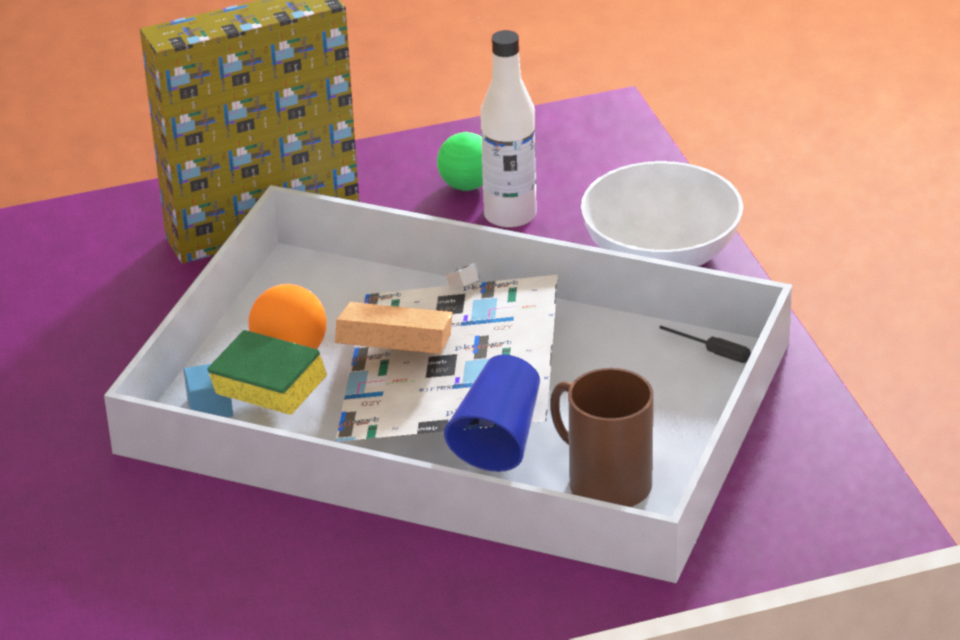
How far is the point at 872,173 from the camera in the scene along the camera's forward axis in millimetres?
4362

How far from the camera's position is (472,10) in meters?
4.839

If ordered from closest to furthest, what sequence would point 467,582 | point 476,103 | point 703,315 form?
1. point 467,582
2. point 703,315
3. point 476,103

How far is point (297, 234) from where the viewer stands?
9.624 feet

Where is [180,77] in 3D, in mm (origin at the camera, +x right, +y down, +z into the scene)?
(-320, -259, 2795)

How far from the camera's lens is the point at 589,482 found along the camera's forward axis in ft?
8.369

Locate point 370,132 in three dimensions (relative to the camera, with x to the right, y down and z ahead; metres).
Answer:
(-0.189, -0.324, 4.512)

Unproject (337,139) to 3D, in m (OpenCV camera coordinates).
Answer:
(-0.159, -0.202, 2.924)

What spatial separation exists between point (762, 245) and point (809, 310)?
188mm

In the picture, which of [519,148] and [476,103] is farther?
[476,103]

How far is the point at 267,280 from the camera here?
9.492 ft

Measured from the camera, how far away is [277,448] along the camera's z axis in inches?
101.26

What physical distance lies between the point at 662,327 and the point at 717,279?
0.265 feet

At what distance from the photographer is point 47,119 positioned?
15.021ft

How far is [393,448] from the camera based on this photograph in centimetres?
265.1

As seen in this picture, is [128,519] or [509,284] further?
[509,284]

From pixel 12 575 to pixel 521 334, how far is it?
0.575m

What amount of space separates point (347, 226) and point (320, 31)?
220mm

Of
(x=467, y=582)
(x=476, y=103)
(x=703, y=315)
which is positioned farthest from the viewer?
(x=476, y=103)

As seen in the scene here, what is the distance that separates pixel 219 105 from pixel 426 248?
275mm

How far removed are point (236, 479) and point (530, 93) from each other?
2.084 m

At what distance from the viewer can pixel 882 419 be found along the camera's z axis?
383.9cm

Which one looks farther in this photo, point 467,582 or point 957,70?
point 957,70
